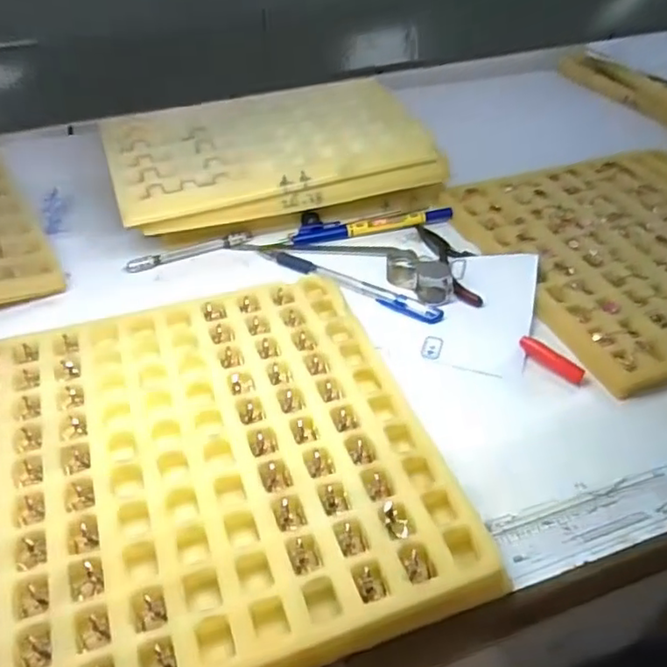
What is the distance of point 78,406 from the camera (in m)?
0.38

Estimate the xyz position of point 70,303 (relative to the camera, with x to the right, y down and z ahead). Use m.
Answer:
(-0.203, -0.023, 0.479)

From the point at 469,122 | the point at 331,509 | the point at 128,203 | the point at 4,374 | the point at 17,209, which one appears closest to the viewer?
the point at 331,509

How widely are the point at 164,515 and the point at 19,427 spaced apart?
109 millimetres

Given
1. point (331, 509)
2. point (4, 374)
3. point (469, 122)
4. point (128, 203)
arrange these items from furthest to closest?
1. point (469, 122)
2. point (128, 203)
3. point (4, 374)
4. point (331, 509)

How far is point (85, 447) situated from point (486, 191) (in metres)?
0.41

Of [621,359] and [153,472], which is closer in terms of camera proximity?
[153,472]

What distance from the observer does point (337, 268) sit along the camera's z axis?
495 mm

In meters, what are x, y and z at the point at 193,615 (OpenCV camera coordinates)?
(-0.065, 0.130, 0.286)

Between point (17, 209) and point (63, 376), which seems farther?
point (17, 209)

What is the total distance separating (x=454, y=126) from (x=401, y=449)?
29.69 inches

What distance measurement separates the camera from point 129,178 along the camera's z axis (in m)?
0.47

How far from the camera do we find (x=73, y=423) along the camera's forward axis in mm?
365

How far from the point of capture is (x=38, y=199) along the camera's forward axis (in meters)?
0.58

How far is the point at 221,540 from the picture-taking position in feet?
1.03

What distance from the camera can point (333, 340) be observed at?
1.414 feet

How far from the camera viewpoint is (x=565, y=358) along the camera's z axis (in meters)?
0.43

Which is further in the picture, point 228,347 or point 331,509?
point 228,347

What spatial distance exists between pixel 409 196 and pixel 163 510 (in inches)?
14.29

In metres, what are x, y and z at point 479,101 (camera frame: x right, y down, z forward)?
(0.224, -0.356, 0.956)

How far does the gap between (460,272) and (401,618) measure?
0.28 meters

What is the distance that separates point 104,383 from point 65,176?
0.31 m

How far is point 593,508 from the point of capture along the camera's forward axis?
346 mm
